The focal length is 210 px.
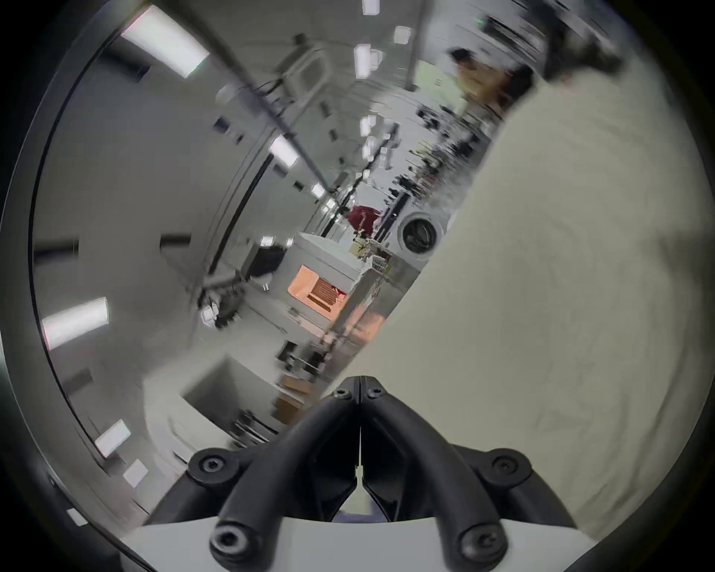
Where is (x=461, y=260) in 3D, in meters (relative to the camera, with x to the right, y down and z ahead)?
(0.326, -0.083, 0.610)

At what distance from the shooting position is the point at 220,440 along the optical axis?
105.92 inches

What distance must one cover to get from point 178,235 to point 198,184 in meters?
1.500

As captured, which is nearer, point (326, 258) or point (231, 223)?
point (231, 223)

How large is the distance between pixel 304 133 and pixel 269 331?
7.393 m

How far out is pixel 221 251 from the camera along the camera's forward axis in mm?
4344

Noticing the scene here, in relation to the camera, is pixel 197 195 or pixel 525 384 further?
pixel 197 195

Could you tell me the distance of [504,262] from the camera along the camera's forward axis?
393 millimetres

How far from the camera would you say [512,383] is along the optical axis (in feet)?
0.734

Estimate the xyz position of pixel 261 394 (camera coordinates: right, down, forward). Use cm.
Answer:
(-260.1, 290.5, 481.3)

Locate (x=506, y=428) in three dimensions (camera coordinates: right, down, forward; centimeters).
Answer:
(19.0, 18.1, 18.5)

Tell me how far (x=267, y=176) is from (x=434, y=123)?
576.9 cm

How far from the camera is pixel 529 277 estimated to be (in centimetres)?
29.9

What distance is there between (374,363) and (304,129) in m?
8.594

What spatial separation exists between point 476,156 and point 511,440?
4734mm

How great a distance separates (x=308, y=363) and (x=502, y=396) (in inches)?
241.59

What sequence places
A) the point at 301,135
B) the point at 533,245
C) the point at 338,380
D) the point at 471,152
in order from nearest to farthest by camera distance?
1. the point at 533,245
2. the point at 338,380
3. the point at 471,152
4. the point at 301,135

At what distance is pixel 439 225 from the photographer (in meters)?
1.944

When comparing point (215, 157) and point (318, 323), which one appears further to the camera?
point (318, 323)

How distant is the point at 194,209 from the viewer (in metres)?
4.320

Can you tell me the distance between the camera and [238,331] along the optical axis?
5.664m

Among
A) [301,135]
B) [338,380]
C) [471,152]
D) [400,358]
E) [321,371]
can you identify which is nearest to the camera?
[400,358]

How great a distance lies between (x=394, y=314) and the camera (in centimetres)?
94.5
